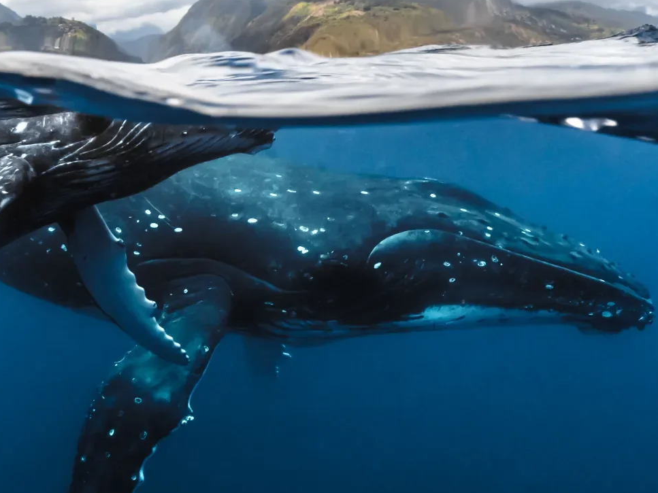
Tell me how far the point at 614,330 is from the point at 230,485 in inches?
332

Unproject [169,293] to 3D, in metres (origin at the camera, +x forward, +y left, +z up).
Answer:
(6.60, 1.65, -0.48)

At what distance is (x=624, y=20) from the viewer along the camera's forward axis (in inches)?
206

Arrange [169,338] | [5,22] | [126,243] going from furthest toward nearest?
1. [126,243]
2. [169,338]
3. [5,22]

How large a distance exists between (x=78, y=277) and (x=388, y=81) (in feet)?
11.9

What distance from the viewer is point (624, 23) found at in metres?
5.28

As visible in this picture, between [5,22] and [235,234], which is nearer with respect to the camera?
[5,22]

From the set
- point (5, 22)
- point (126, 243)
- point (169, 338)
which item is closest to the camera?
point (5, 22)

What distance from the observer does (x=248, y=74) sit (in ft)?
17.8

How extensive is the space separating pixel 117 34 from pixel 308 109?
222cm

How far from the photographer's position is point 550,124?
8.14 metres

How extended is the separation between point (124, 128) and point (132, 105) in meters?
0.40

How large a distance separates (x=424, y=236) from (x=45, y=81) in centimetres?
399

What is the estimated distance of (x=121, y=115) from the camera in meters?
5.01

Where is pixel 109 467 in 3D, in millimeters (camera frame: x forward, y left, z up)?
(5536, 1924, -1929)

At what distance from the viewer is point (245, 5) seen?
190 inches

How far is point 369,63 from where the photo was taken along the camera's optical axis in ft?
18.4

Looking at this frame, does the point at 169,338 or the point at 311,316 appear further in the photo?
the point at 311,316

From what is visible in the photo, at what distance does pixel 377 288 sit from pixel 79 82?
3.56 metres

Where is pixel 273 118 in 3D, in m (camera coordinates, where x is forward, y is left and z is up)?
(6.41, 0.56, 1.25)

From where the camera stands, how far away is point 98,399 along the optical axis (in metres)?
5.80

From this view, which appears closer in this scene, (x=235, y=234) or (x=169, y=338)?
(x=169, y=338)

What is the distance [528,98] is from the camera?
653 cm
